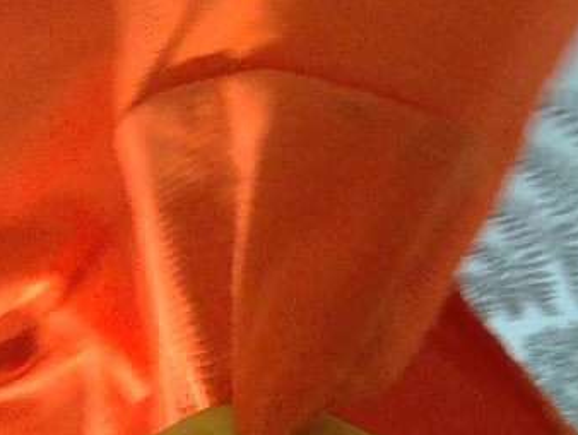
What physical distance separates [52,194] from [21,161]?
0.01 m

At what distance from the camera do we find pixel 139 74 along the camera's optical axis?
0.18 m

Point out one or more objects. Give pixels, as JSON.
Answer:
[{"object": "t-shirt", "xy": [344, 2]}]

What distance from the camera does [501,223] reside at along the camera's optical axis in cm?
23.1

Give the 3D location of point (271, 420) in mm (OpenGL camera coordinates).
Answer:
(-2, -25, -83)

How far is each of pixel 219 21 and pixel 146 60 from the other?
23mm

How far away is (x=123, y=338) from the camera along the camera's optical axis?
0.638 feet

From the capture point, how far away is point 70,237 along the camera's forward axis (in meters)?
0.19

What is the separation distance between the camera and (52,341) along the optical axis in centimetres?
19.4

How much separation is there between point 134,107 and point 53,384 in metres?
0.09

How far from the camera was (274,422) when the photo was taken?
0.08m

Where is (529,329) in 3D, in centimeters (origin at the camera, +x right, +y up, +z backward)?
(8.4, -3.9, -24.3)

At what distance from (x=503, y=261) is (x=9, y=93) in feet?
0.55

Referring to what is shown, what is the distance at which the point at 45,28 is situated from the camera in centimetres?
18.2

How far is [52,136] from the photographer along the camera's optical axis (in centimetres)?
18.6
